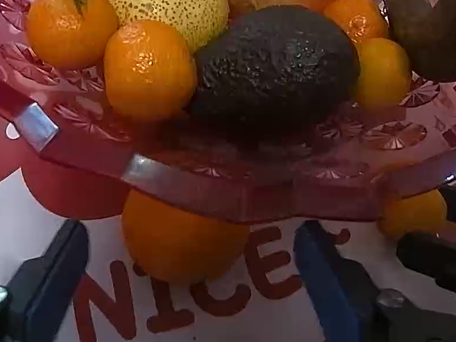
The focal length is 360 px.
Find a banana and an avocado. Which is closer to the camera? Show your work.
Banana: pixel (453, 39), depth ≈ 9.6 cm
Avocado: pixel (277, 73), depth ≈ 12.9 cm
Comparison: 9.6 < 12.9
Closer to the camera: banana
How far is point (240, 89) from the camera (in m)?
0.135
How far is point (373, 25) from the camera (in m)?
0.155
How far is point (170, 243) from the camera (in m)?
0.109
